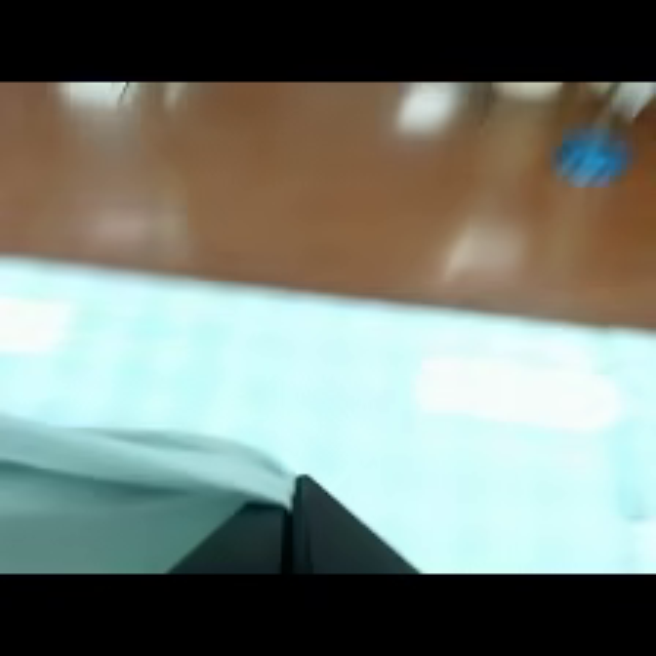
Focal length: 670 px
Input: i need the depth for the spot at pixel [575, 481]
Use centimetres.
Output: It's roughly 72.6 cm from the lens.
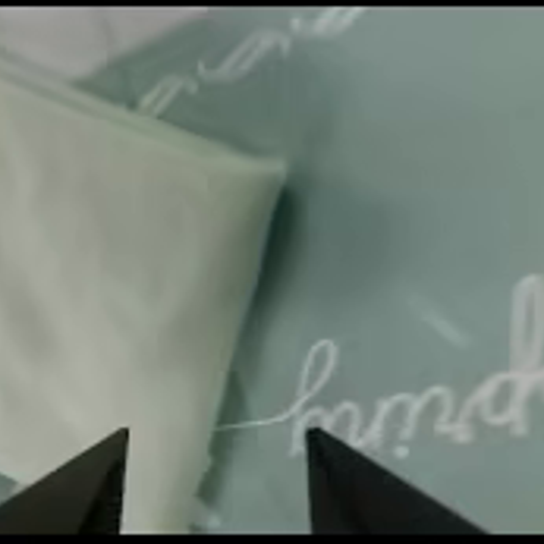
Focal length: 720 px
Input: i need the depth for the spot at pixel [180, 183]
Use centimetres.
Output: It's roughly 24.1 cm from the lens.
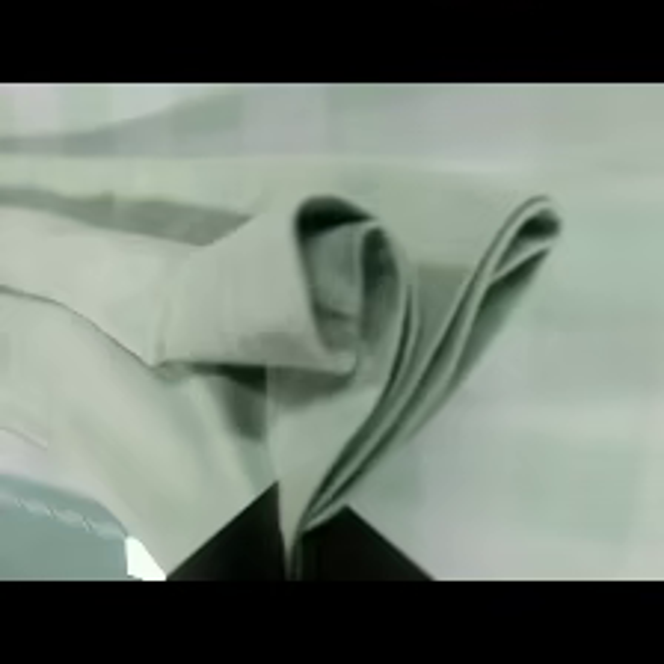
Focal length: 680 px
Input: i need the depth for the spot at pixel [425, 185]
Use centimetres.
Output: It's roughly 24.8 cm from the lens.
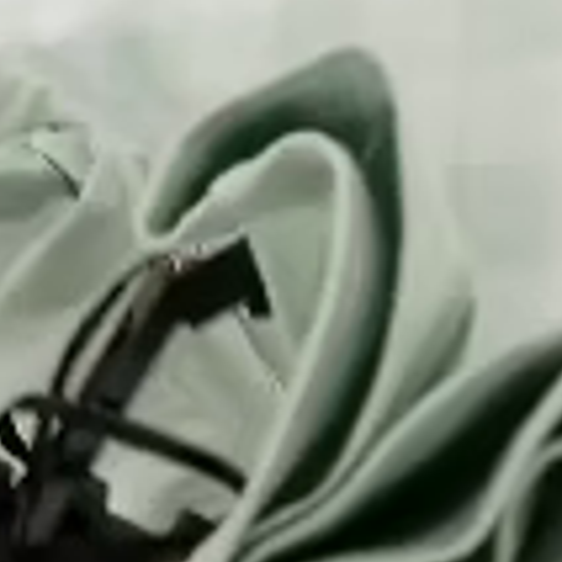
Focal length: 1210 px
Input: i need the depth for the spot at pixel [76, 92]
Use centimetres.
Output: It's roughly 55.8 cm from the lens.
